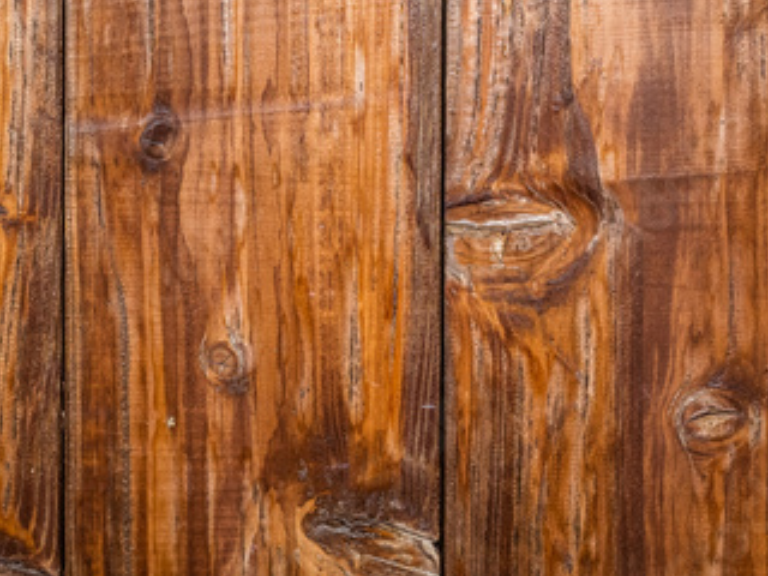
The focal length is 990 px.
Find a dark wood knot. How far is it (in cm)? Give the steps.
Position in the image: (522, 243)
Edge pixels: (447, 253), (598, 234)
Size in the image = sqrt((598 - 447)**2 + (253 - 234)**2) = 152 px
Physical size ~ 5.7 cm
Distance from the camera = focal length * physical size / size in the image = 990 * 5.7 / 152 = 37.1 cm
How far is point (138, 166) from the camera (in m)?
0.38
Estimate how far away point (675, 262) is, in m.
0.37
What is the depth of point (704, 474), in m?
0.37
